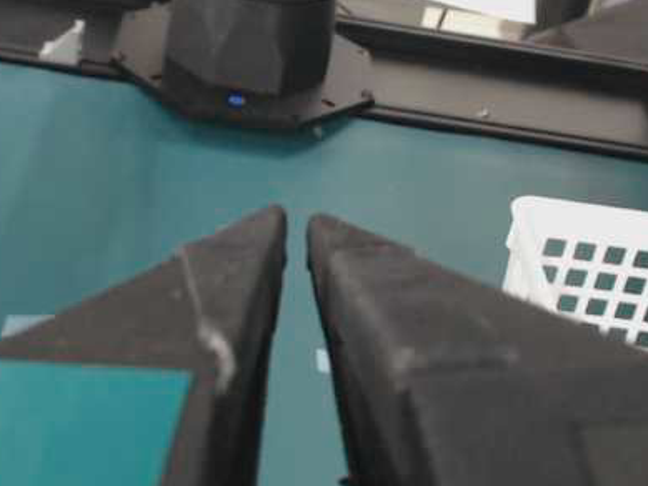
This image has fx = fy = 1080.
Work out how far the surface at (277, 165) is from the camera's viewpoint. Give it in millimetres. 748
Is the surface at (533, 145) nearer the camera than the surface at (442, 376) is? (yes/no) No
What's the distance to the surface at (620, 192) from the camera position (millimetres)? 811
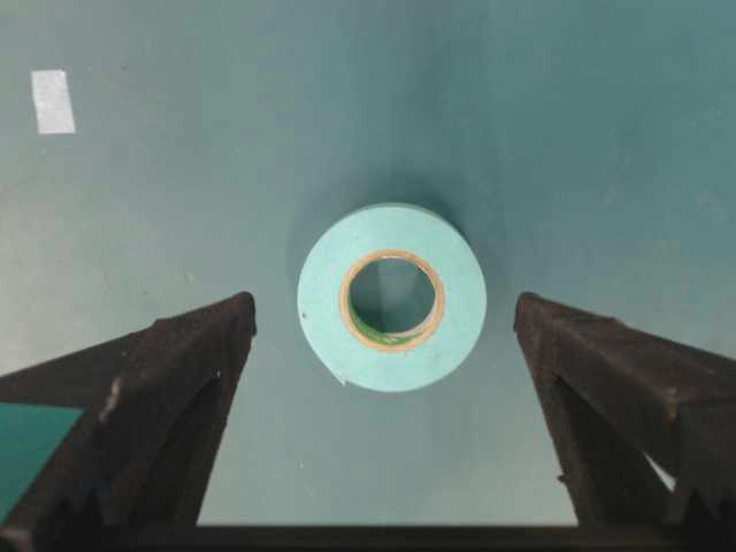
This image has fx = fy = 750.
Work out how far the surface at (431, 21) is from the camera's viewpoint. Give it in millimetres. 206
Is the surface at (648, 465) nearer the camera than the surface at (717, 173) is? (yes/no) Yes
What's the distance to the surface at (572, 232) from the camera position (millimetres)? 216
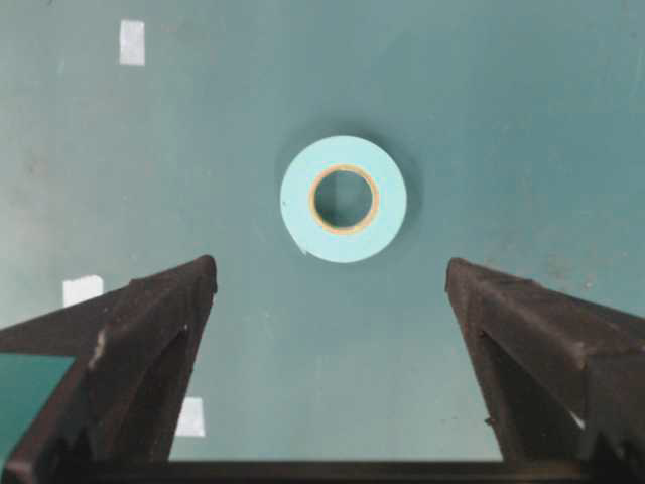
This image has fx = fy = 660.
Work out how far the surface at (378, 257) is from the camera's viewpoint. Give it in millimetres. 290
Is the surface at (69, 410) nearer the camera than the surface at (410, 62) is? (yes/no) Yes
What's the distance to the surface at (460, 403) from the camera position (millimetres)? 297
